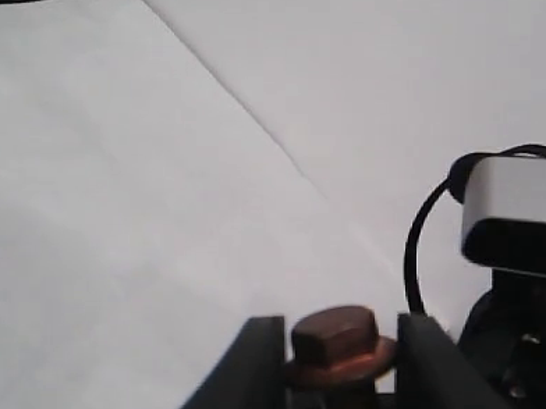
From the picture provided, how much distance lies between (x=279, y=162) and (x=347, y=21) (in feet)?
0.60

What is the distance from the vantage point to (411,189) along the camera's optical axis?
2.552 feet

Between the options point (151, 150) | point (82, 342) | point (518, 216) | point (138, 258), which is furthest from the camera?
point (151, 150)

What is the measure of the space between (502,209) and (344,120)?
61.3 cm

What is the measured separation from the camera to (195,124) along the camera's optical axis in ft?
2.50

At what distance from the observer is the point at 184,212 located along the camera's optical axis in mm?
654

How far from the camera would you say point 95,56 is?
28.54 inches

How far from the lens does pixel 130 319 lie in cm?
53.3

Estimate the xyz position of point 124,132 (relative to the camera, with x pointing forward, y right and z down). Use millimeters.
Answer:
(675, -142, -69)

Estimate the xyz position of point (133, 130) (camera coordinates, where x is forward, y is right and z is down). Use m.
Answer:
(0.684, -0.136, -0.073)

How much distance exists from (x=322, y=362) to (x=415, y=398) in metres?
0.02

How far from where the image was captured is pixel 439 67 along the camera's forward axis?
71.9cm

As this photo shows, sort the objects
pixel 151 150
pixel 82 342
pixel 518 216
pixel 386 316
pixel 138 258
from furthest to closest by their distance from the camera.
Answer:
1. pixel 386 316
2. pixel 151 150
3. pixel 138 258
4. pixel 82 342
5. pixel 518 216

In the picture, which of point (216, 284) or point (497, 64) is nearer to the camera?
point (216, 284)

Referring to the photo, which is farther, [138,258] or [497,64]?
[497,64]

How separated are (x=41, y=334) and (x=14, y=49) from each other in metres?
0.29

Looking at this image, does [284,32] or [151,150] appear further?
[284,32]

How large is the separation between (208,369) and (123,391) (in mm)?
79

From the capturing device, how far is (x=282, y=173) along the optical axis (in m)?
0.81

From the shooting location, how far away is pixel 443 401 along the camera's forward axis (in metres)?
0.09

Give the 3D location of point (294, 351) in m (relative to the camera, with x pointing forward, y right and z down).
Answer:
(0.113, 0.004, 0.024)

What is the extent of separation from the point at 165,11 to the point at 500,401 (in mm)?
823

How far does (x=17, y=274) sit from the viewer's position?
1.632 feet
